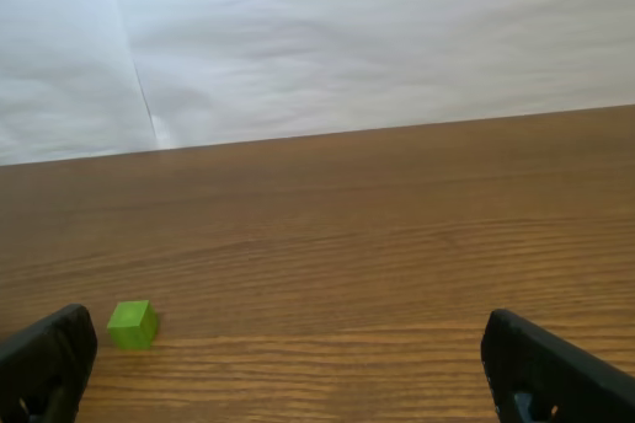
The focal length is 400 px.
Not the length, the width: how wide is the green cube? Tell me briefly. About 39 millimetres.
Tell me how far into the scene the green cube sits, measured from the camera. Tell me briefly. Close to 314 millimetres.
